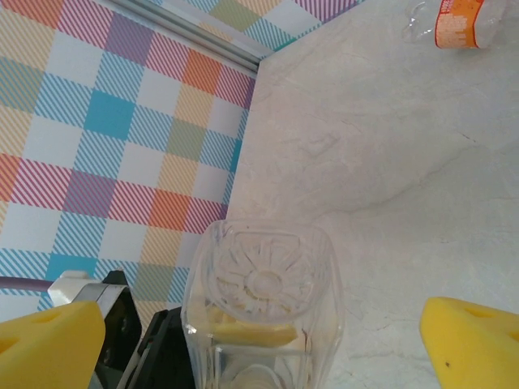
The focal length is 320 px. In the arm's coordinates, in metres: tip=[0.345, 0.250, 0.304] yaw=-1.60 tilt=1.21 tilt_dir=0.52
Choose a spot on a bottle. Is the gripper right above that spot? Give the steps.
Bottle: pixel (443, 23)
Going straight down, the gripper lands: right of the picture
Error right in the picture ~ 0.018 m (as if seen from straight overhead; perspective puts the point's pixel left of the landing spot)
Error up in the picture ~ 0.299 m
Picture right, in the arm's axes = (cos(yaw), sin(yaw)) = (cos(-1.60), sin(-1.60)) = (-0.029, -1.000)
Picture up, in the arm's axes = (-sin(yaw), cos(yaw)) = (1.000, -0.029)
Move = error right * picture right + error up * picture up = 0.018 * (-0.029, -1.000) + 0.299 * (1.000, -0.029) = (0.298, -0.027) m
Goal = tip + move = (0.345, 0.250) + (0.298, -0.027) = (0.643, 0.223) m
Distance to move = sqrt(0.298**2 + (-0.027)**2) = 0.299 m
Lined up (within 0.02 m)? 0.299 >= 0.02, so no
